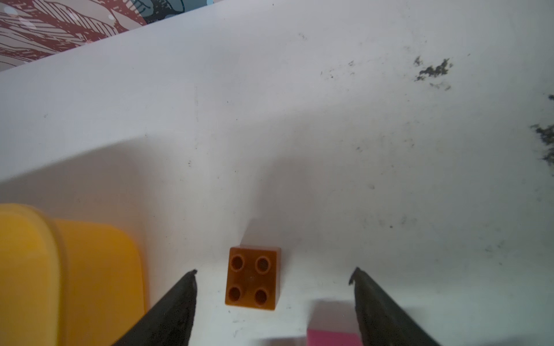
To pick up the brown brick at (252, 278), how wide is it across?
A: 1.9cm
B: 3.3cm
B

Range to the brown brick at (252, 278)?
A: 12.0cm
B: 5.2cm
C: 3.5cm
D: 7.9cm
A

